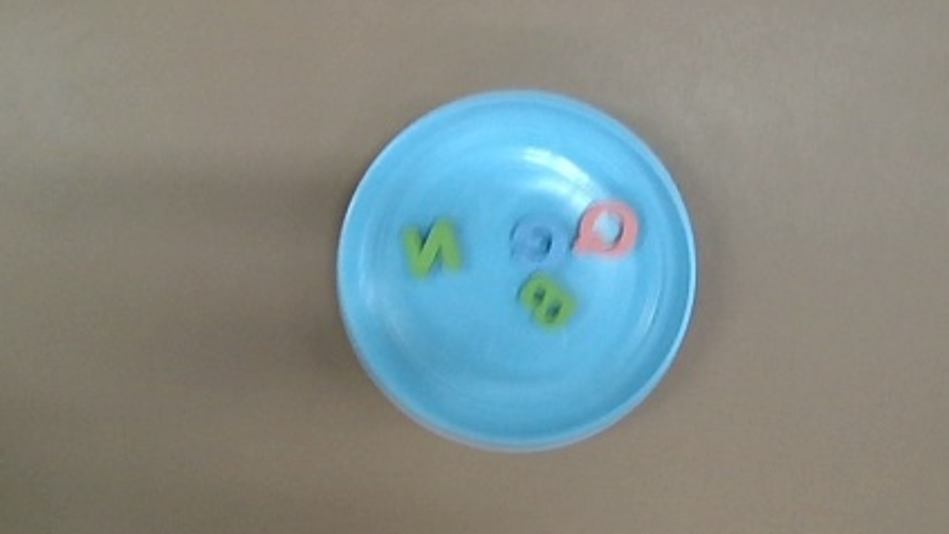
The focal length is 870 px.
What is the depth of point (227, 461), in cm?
52.6
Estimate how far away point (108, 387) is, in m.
0.525
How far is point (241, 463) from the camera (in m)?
0.526
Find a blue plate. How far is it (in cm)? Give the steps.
Pixel: (519, 254)
Endpoints: (337, 271), (694, 271)
Size in the image = 694 − 337 = 357 px
True size ≈ 19.9 cm
Distance from the camera = focal length × true size ÷ size in the image = 870 × 19.9 ÷ 357 = 48.5 cm
